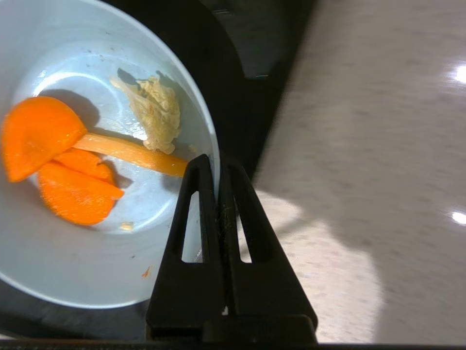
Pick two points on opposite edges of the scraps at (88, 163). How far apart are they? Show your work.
True size ≈ 2.6 cm
Edges: (61, 154), (110, 171)
Size in pixels = √((110 − 61)² + (171 − 154)²) = 52 px
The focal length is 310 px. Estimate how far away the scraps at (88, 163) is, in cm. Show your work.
Depth = focal length × true size / size in pixels = 310 × 2.6 / 52 = 15.5 cm
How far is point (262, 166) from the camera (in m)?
0.166
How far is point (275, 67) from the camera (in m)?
0.147
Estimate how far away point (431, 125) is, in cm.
15.2
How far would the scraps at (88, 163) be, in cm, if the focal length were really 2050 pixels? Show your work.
Depth = focal length × true size / size in pixels = 2050 × 2.6 / 52 = 102.5 cm
